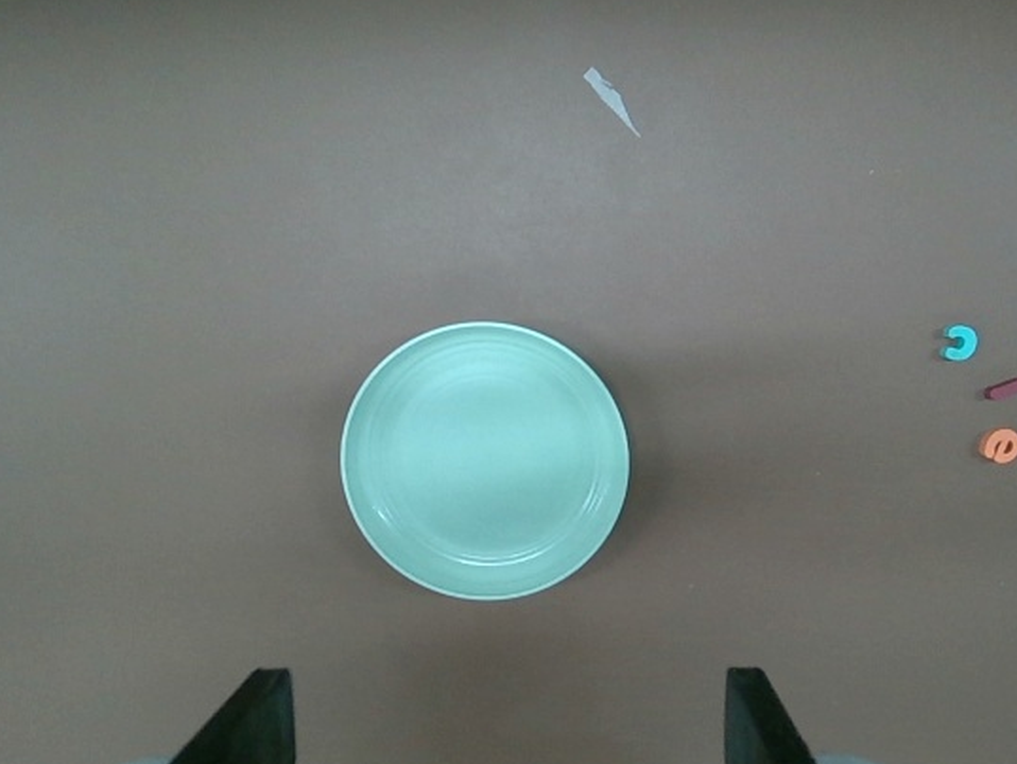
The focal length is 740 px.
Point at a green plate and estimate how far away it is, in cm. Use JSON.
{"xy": [482, 437], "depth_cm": 52.0}
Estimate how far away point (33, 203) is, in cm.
49.4
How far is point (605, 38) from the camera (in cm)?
47.9
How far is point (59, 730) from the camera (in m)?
0.565
